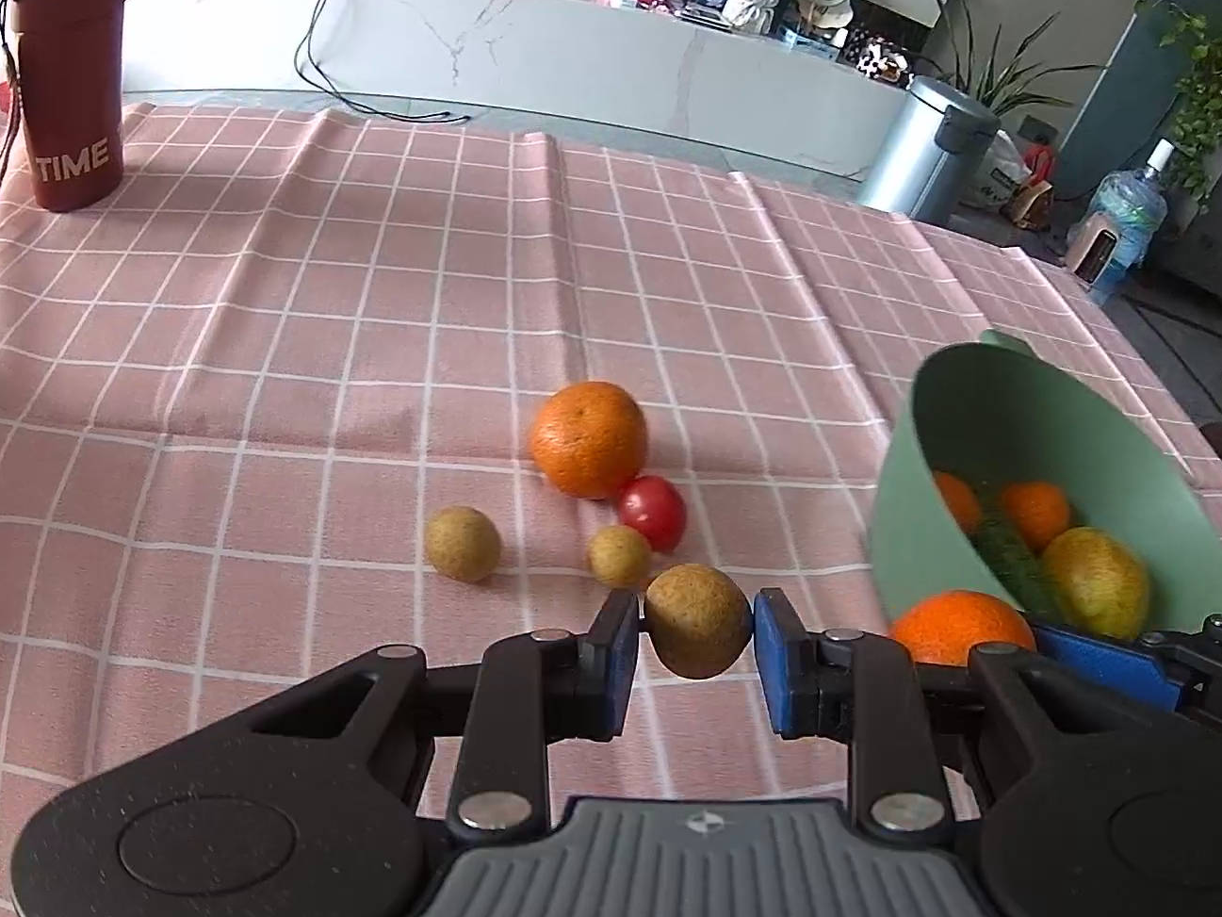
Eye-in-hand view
Test: the small tan round fruit located at <697, 615> width greater than 5 centimetres?
Answer:
no
Jaw opening for the small brown fruit located at <618, 556>?
Answer:
2.2 centimetres
Which object lies further away from the lens, the small tan round fruit located at <697, 615> or the small brown fruit located at <618, 556>?
Answer:
the small brown fruit
What is the distance between the red tomato located at <650, 505> and the small tan round fruit located at <697, 615>, measured point to point?
Answer:
12.2 centimetres
